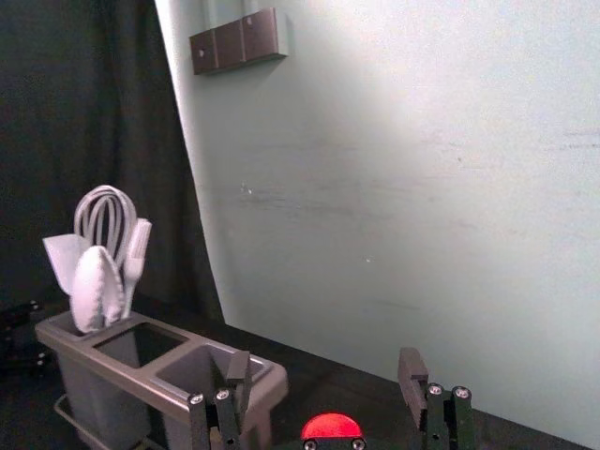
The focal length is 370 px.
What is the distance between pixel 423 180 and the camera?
2.206ft

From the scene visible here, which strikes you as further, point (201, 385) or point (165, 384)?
point (201, 385)

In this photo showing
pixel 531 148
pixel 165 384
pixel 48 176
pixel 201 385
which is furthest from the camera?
pixel 48 176

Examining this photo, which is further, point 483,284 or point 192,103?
point 192,103

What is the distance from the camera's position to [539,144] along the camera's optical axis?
55.9 centimetres

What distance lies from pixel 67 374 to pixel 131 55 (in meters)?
0.80

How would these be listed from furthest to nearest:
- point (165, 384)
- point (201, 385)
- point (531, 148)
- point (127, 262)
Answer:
1. point (531, 148)
2. point (127, 262)
3. point (201, 385)
4. point (165, 384)

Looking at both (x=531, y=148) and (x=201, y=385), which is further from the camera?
(x=531, y=148)

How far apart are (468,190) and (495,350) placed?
0.30m

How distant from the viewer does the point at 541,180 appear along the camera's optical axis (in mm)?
568

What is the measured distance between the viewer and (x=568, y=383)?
2.013ft

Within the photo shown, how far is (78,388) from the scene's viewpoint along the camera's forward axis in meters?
0.31

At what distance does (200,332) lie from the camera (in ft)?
2.15

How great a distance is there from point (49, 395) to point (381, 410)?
41.8 cm

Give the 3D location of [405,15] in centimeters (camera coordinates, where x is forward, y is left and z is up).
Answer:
(62.3, -18.0, 35.8)

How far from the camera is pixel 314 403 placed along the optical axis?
43.4 centimetres

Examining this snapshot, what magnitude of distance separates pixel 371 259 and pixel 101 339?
0.58 metres

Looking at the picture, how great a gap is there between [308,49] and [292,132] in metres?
0.17

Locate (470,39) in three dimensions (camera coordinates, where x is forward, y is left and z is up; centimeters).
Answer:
(57.8, -27.0, 29.4)

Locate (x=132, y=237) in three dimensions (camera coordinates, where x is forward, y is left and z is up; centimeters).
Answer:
(30.1, 13.7, -1.0)

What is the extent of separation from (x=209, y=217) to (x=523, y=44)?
0.81 meters

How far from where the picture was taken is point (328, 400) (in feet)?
1.43

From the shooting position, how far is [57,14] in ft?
2.54
